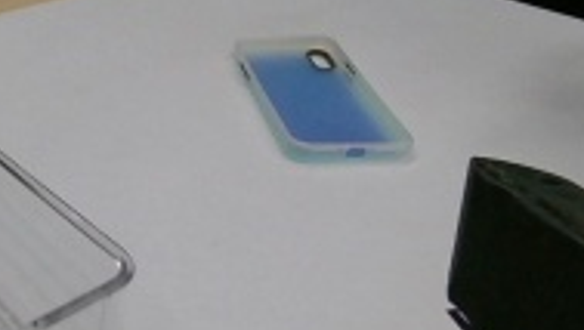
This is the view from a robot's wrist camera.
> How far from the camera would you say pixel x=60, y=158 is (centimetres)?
34.2 centimeters
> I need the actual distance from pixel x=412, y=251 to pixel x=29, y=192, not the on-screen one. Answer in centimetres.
18.7 centimeters
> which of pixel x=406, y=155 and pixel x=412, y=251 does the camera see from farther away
Pixel x=406, y=155
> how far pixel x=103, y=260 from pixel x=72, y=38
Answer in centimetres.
33.7 centimeters
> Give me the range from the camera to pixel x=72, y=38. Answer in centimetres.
47.1 centimeters
